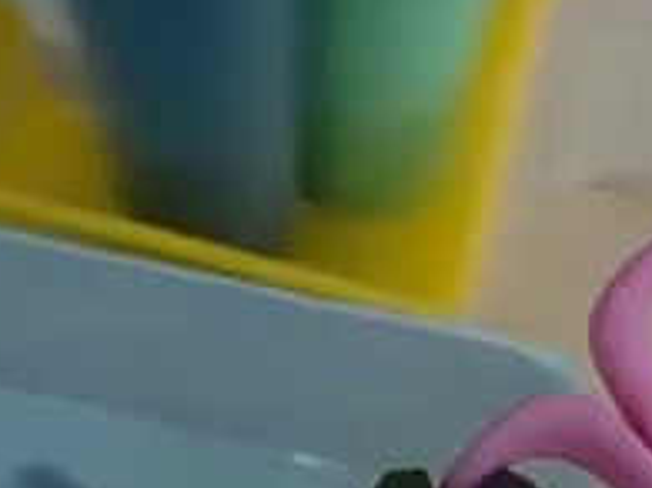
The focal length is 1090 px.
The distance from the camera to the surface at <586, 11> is 370mm.
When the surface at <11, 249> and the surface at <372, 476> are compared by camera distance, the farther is the surface at <372, 476>.
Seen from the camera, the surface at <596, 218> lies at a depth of 337mm.
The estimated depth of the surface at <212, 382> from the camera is 265mm.
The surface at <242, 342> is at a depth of 247mm.
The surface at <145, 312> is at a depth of 247mm.
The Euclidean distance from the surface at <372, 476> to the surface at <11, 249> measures 108mm.
